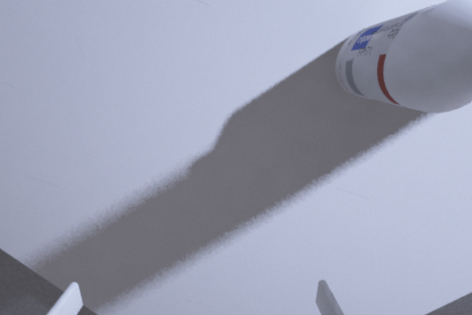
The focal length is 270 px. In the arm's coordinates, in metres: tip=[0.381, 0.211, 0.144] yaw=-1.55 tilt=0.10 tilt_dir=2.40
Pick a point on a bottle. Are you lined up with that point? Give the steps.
Bottle: at (428, 56)
Going straight down, the gripper lands at: (225, 149)
Gap right in the picture ≈ 0.125 m
Gap up in the picture ≈ 0.096 m
Picture right, in the arm's axes = (cos(yaw), sin(yaw)) = (cos(-1.55), sin(-1.55)) = (0.021, -1.000)
Picture up, in the arm's axes = (-sin(yaw), cos(yaw)) = (1.000, 0.021)
Move = gap right × picture right + gap up × picture up = 0.125 × (0.021, -1.000) + 0.096 × (1.000, 0.021) = (0.099, -0.123) m
Target = tip + move = (0.381, 0.211) + (0.099, -0.123) = (0.480, 0.088) m
Distance to move = √(0.099² + (-0.123)²) = 0.158 m
Lined up (within 0.02 m)? 0.158 ≥ 0.02, so no
